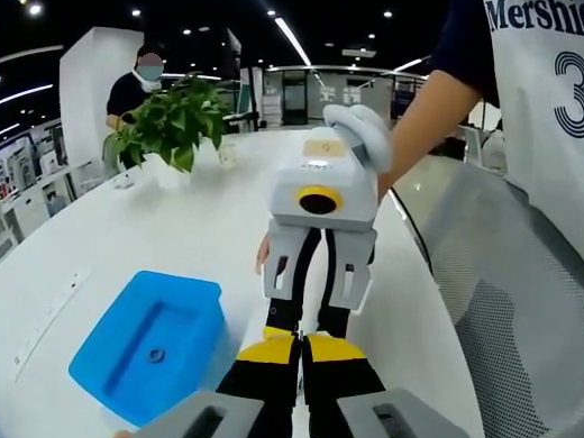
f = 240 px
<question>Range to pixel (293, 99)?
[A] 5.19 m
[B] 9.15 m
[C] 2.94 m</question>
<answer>A</answer>
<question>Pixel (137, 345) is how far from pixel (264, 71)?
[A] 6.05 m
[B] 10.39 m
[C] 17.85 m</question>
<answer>A</answer>
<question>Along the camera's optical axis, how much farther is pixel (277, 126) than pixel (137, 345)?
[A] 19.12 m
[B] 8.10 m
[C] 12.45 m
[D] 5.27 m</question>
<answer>D</answer>
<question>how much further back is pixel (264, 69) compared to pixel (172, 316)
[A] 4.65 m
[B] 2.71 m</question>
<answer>A</answer>
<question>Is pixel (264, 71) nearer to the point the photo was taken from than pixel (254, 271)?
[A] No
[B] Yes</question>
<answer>A</answer>
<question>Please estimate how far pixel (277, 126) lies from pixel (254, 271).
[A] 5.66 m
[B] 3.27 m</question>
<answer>A</answer>
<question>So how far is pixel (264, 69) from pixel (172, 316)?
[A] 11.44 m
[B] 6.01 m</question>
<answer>B</answer>
